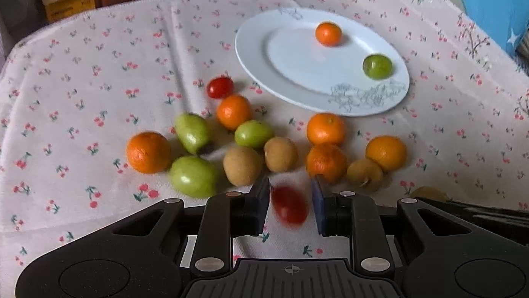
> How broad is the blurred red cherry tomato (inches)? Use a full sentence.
A gripper closing on the blurred red cherry tomato needs an opening of about 0.9 inches.
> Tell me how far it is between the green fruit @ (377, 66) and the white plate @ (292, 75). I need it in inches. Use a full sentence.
The segment joining the green fruit and the white plate has a length of 3.6 inches.
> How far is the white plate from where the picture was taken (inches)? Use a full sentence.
The white plate appears at a camera distance of 11.4 inches.
